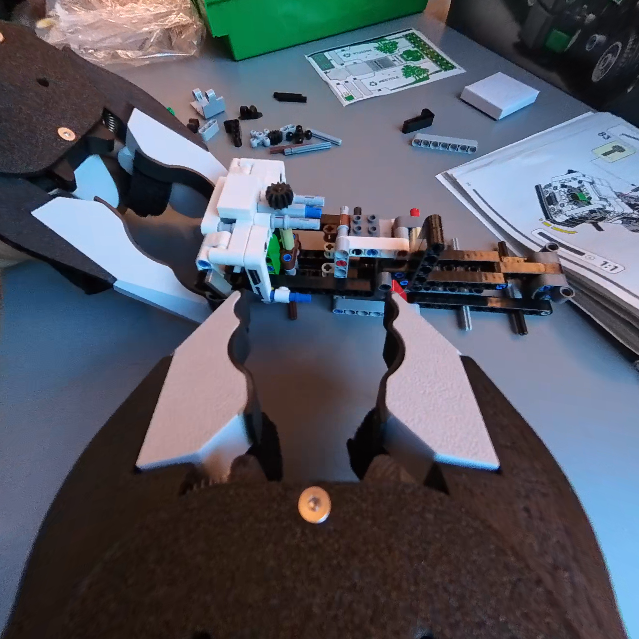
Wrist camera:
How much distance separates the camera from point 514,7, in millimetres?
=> 273 millimetres.
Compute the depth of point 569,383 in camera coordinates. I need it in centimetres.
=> 15.3 centimetres.
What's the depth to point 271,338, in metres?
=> 0.173 metres.
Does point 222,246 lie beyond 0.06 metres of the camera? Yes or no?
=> Yes.
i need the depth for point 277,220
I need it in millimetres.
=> 132 millimetres.
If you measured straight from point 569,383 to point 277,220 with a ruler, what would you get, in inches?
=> 7.3 inches.
